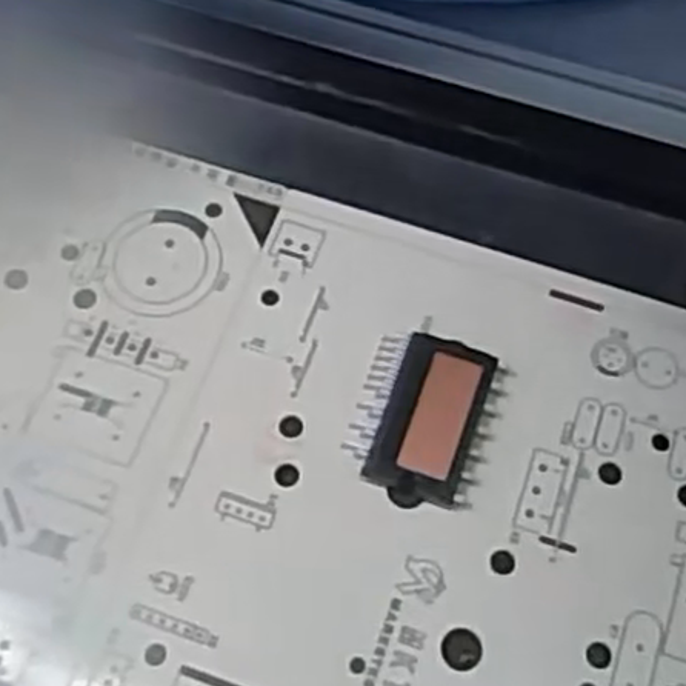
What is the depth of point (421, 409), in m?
0.21
